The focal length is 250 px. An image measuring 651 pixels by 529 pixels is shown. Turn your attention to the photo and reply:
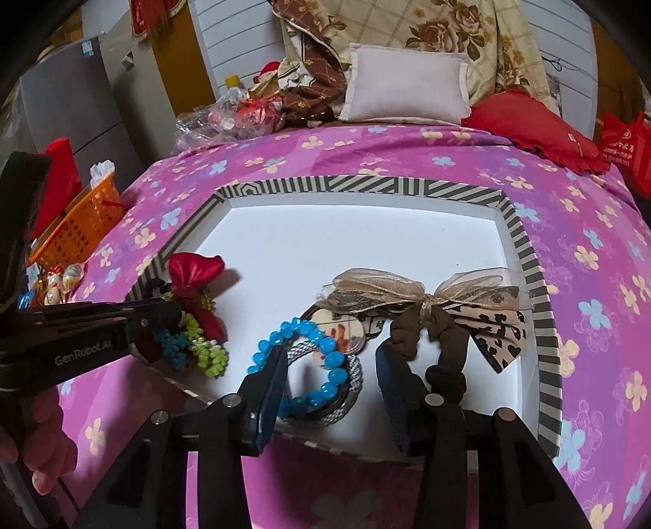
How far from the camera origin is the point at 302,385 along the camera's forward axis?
0.483 ft

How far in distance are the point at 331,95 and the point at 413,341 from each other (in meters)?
0.819

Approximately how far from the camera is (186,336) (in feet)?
0.519

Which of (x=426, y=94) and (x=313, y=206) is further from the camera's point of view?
(x=426, y=94)

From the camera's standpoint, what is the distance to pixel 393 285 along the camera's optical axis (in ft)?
0.469

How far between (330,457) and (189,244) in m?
0.257

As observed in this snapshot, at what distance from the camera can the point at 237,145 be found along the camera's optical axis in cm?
58.2

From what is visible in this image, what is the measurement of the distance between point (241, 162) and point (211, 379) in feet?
1.467

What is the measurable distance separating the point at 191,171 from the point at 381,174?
0.498 metres

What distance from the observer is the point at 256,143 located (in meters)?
0.552

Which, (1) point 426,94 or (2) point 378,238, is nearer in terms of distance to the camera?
(2) point 378,238

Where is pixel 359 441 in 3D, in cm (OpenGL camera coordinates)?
(1.7, -8.4, -12.0)

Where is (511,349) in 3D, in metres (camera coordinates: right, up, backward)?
(0.114, -0.037, -0.122)

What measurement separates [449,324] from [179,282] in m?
0.210

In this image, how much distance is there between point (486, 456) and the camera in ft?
0.183

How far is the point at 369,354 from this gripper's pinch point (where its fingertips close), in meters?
0.034

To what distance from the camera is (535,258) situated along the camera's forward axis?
0.129 meters

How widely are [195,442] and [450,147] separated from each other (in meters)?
0.493

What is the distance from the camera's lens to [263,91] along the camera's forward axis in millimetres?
731

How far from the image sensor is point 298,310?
185mm

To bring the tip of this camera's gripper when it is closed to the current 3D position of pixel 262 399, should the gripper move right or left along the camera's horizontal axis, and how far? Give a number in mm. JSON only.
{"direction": "left", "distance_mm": 24}

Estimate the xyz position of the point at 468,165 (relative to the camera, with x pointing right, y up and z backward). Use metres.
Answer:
(0.217, 0.191, -0.308)

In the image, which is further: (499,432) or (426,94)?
(426,94)

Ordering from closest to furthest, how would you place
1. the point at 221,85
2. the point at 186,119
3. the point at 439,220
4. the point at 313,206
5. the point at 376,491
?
1. the point at 376,491
2. the point at 439,220
3. the point at 313,206
4. the point at 186,119
5. the point at 221,85

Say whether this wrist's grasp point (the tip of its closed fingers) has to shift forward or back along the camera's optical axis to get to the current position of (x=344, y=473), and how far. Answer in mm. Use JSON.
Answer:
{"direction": "back", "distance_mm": 20}

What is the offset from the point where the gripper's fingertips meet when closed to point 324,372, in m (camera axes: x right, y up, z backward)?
(-0.003, -0.015, -0.021)

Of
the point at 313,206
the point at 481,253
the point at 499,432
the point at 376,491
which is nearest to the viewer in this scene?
the point at 499,432
